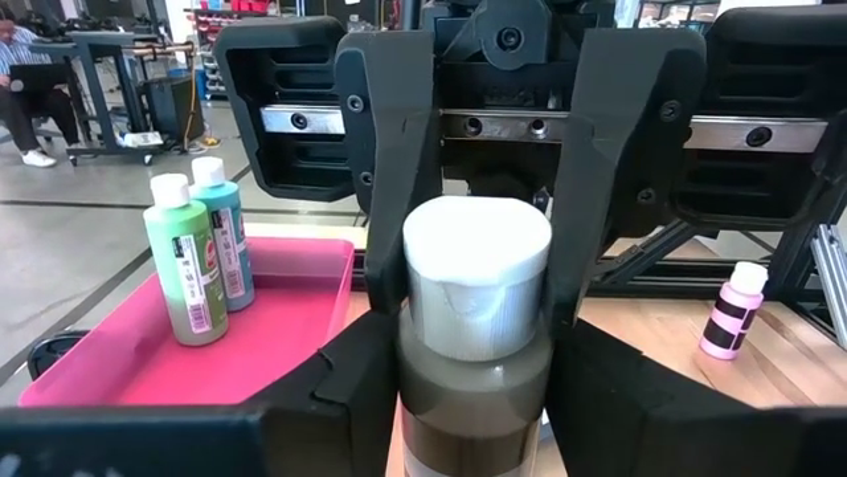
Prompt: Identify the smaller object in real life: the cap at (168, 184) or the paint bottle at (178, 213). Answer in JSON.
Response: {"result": "cap"}

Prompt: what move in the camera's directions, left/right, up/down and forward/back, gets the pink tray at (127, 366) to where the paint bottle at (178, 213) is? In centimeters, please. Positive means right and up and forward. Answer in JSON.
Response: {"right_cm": 4.5, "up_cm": 13.1, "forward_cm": -0.1}

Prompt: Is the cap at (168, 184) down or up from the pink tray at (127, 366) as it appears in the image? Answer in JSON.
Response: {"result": "up"}

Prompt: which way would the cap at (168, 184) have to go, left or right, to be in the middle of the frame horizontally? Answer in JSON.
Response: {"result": "right"}

